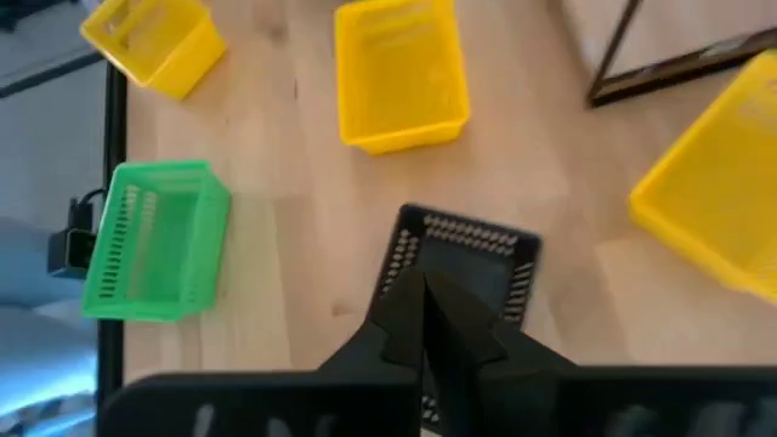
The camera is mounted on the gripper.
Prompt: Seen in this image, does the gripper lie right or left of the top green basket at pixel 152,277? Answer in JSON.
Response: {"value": "right"}

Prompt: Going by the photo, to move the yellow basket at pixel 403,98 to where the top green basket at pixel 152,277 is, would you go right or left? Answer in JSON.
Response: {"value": "left"}

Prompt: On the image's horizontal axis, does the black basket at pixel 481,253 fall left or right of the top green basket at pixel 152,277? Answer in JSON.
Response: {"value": "right"}

